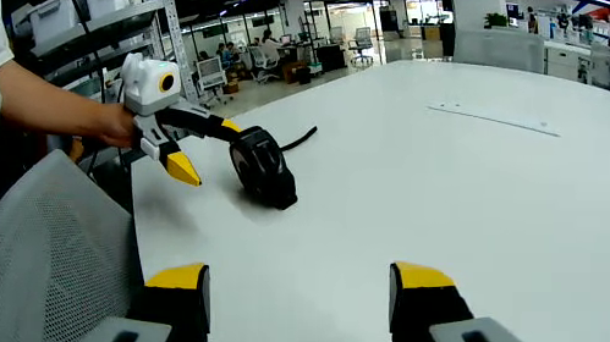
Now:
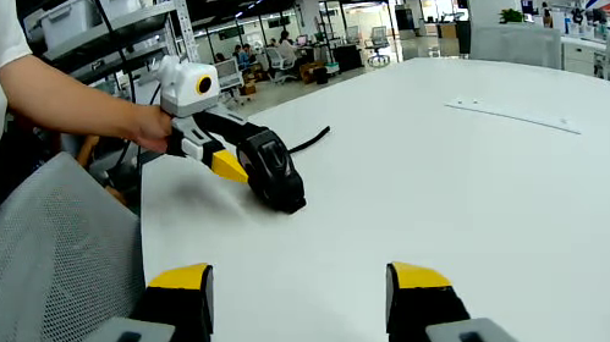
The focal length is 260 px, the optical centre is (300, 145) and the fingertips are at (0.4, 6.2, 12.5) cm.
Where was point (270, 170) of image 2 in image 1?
[264, 168]
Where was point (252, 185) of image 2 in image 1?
[245, 182]
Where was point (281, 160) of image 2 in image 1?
[275, 158]
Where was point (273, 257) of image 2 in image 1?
[268, 252]
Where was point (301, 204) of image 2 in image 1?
[293, 201]
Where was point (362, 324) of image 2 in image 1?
[356, 324]
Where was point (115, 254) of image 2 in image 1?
[112, 253]
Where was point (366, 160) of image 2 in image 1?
[353, 160]
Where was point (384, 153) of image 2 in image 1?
[371, 153]
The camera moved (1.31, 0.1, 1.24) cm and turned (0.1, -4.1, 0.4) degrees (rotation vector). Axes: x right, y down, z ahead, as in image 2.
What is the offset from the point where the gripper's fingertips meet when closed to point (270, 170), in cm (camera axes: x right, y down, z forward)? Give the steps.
Same point in image 1: (264, 168)
Lens distortion: small
Without the rotation = (264, 168) rotated by (-0.1, 4.1, -0.4) degrees = (283, 168)
Shift in x = 283 - 270 = 13 px
Pixels from centre = 283 - 300 = -17 px
Depth = (focal length × move right - pixels from centre × move ahead) / shift = (260 × 1.31 - (-17) × 1.24) / 13 = (340.6 - (-21.08)) / 13 = 361.68 / 13 = 27.8 cm
Right of the camera = (x - centre x) × depth / focal length = (270 - 300) × 27.8 / 260 = -3.2 cm
Down from the camera = (y - centre y) × depth / focal length = (170 - 145) × 27.8 / 260 = 2.7 cm
From the fingertips = (right, down, depth) - fingertips = (-3.2, 2.7, 27.8) - (0.4, 6.2, 12.5) = (-3.6, -3.5, 15.3) cm
If I closed now, would that point be between the fingertips? no
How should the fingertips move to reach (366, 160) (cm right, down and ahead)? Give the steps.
Same point in image 1: (353, 160)
Lens distortion: small
Without the rotation = (353, 160) rotated by (-0.1, 4.1, -0.4) degrees = (373, 160)
Shift in x = 373 - 366 = 7 px, too small to triangulate
Depth by eye ≈ 34.8 cm
Right of the camera = (x - centre x) × depth / focal length = (366 - 300) × 34.8 / 260 = 8.8 cm
Down from the camera = (y - centre y) × depth / focal length = (160 - 145) × 34.8 / 260 = 2.0 cm
From the fingertips = (right, down, depth) - fingertips = (8.8, 2.0, 34.8) - (0.4, 6.2, 12.5) = (8.4, -4.2, 22.3) cm
If I closed now, would that point be between the fingertips? no
